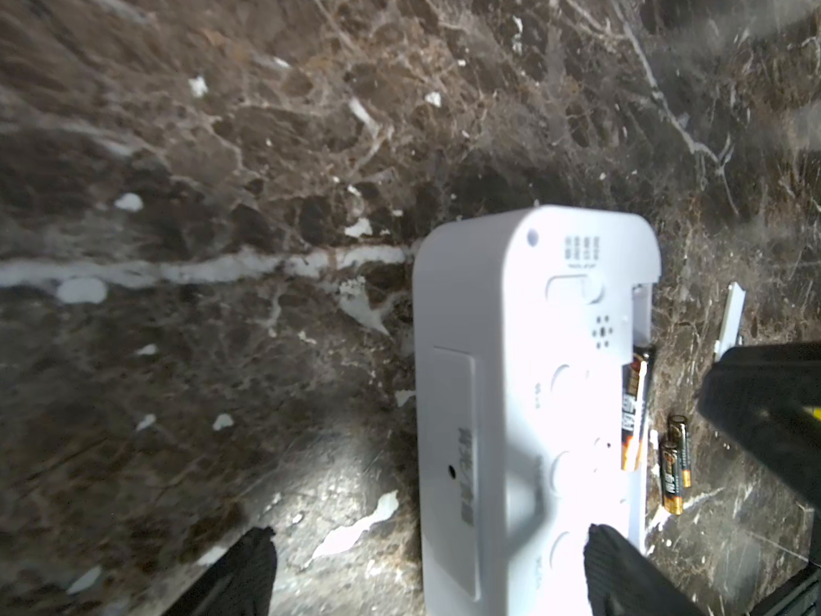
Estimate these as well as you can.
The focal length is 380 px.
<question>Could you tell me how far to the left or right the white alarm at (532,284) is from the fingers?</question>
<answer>1.1 in right, more or less.</answer>
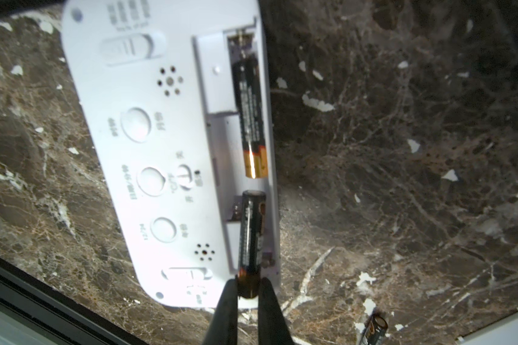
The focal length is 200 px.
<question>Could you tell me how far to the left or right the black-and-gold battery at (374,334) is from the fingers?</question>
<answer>3.6 in right, more or less.</answer>
